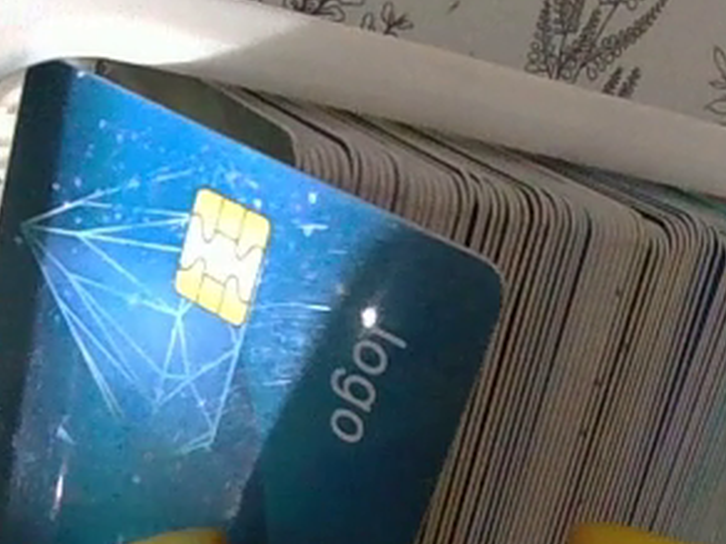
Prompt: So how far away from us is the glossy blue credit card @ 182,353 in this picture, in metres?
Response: 0.088 metres.

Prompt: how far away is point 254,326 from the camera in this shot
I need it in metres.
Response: 0.083 metres.

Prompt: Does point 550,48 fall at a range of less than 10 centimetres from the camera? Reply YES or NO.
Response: NO.

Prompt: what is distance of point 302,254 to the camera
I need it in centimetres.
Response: 7.9 centimetres.

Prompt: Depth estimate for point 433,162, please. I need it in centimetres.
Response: 9.3 centimetres.

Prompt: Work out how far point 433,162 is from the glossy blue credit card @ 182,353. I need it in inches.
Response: 1.2 inches.

